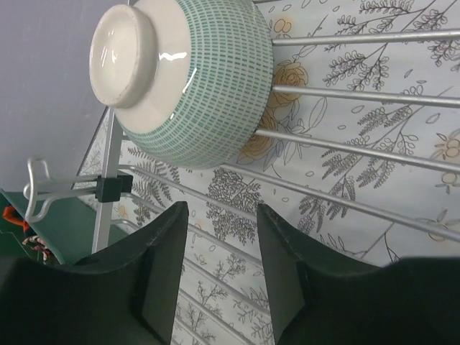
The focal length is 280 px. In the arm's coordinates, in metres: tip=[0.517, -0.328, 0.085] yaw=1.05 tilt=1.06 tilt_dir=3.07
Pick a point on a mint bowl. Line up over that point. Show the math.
Mint bowl: pixel (195, 80)
Where the gripper would land: (275, 203)
Offset right in the image ≈ 0.005 m (measured parallel to the ground, though from here the point appears left of the landing spot)
Offset up in the image ≈ 0.059 m
Image right, in the arm's axes = (cos(yaw), sin(yaw)) = (cos(1.05), sin(1.05)) = (0.498, 0.867)
Image up, in the arm's axes = (-sin(yaw), cos(yaw)) = (-0.867, 0.498)
Move = offset right * image right + offset up * image up = 0.005 * (0.498, 0.867) + 0.059 * (-0.867, 0.498) = (-0.049, 0.034) m
Goal = tip + move = (0.517, -0.328) + (-0.049, 0.034) = (0.468, -0.294) m
Length of the move = sqrt((-0.049)^2 + 0.034^2) = 0.060 m
Lined up already (within 0.02 m)? 0.060 >= 0.02, so no
